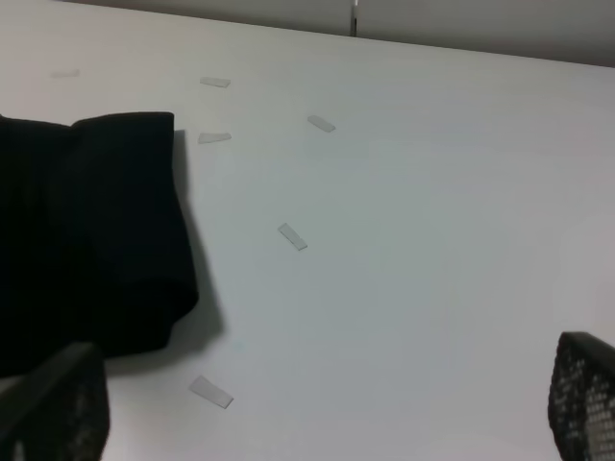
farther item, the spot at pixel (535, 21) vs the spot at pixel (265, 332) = spot at pixel (535, 21)
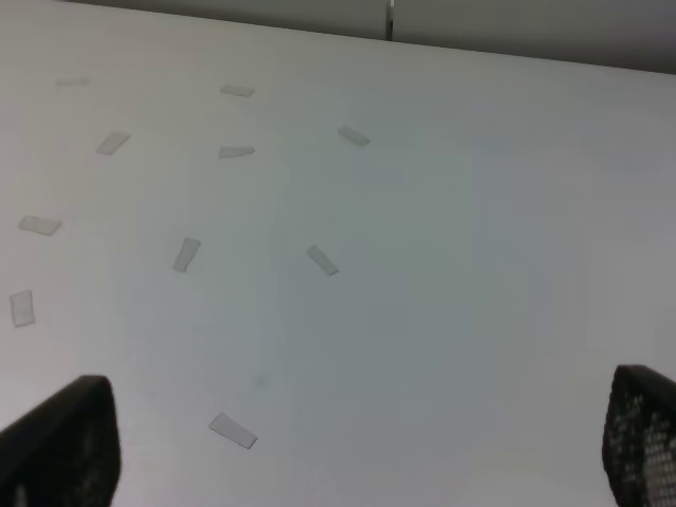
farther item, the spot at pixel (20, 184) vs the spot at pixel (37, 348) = spot at pixel (20, 184)
